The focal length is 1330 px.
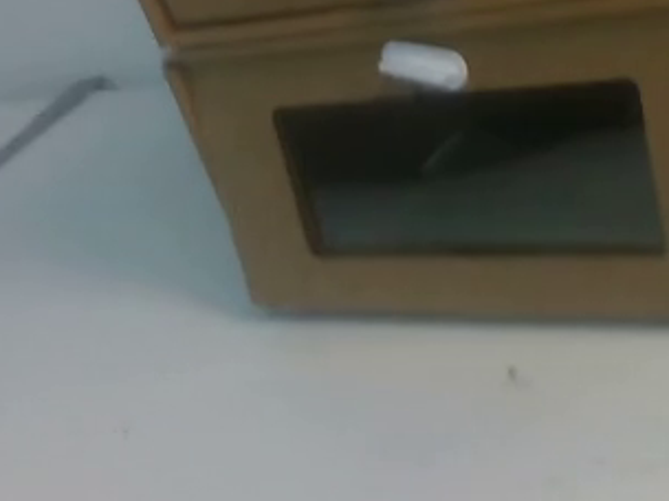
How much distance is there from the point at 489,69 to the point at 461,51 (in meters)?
0.01

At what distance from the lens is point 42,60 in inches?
45.74

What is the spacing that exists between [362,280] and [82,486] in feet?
0.50

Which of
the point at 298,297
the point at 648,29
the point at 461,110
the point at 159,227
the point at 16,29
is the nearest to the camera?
the point at 648,29

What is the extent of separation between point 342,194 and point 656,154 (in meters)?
0.16

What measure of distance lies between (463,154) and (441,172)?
0.051 feet

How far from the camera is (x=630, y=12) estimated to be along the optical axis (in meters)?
0.46

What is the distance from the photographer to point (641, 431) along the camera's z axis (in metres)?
0.47

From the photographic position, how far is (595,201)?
514 millimetres

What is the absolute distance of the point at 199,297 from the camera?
2.310 ft

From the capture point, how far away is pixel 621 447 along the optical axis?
0.46 m

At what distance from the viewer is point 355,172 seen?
58.4 centimetres

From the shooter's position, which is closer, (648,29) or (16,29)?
(648,29)

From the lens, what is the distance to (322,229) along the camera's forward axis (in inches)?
24.14

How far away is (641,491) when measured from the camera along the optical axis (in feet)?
1.43

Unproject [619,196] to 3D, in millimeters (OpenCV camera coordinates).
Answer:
(109, -21, 505)

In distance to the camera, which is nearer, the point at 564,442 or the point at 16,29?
the point at 564,442

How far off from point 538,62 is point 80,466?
0.872 ft

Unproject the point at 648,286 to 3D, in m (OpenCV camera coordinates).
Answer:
(0.123, 0.014, 0.514)

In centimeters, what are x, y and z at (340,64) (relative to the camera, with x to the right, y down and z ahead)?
(0.2, -7.7, 55.4)

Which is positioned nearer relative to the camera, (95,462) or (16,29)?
(95,462)

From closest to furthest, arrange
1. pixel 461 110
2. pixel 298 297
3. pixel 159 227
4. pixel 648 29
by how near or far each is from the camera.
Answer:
pixel 648 29 < pixel 461 110 < pixel 298 297 < pixel 159 227

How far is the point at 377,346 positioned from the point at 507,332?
0.06 m
